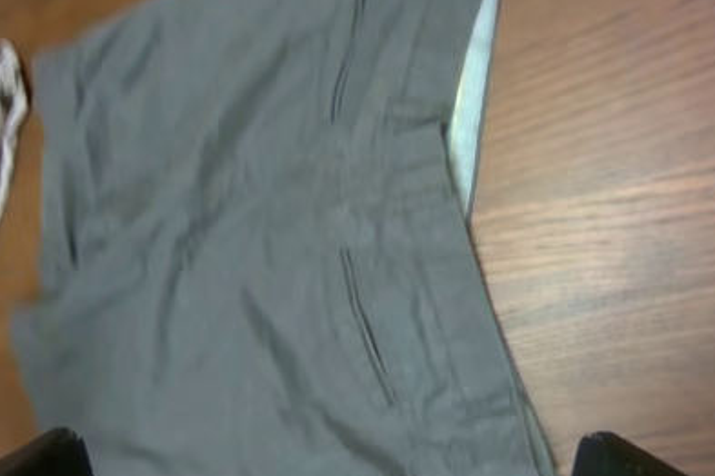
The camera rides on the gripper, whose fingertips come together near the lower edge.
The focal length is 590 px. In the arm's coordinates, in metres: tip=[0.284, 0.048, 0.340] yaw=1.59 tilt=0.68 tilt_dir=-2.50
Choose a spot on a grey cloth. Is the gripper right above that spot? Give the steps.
Grey cloth: pixel (259, 346)
Spot straight below the gripper: (545, 346)
Error right in the picture ≈ -0.237 m
Error up in the picture ≈ -0.007 m
Picture right, in the arm's axes = (cos(yaw), sin(yaw)) = (cos(1.59), sin(1.59)) = (-0.019, 1.000)
Picture up, in the arm's axes = (-sin(yaw), cos(yaw)) = (-1.000, -0.019)
Move = error right × picture right + error up × picture up = -0.237 × (-0.019, 1.000) + (-0.007) × (-1.000, -0.019) = (0.012, -0.237) m
New position = tip + move = (0.284, 0.048) + (0.012, -0.237) = (0.296, -0.189) m
Distance to move = √(0.012² + (-0.237)²) = 0.237 m
Lined up (within 0.02 m)? 0.237 ≥ 0.02, so no
